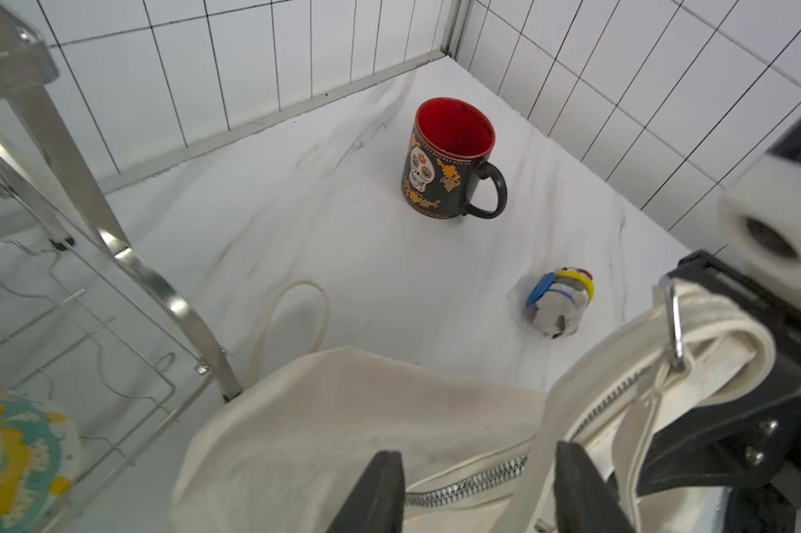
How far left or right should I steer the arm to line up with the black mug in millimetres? Roughly 16 mm to the left.
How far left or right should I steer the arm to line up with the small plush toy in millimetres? Roughly 114 mm to the right.
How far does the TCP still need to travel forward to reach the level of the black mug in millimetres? 387 mm or so.
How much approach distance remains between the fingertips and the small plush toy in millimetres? Estimated 329 mm.
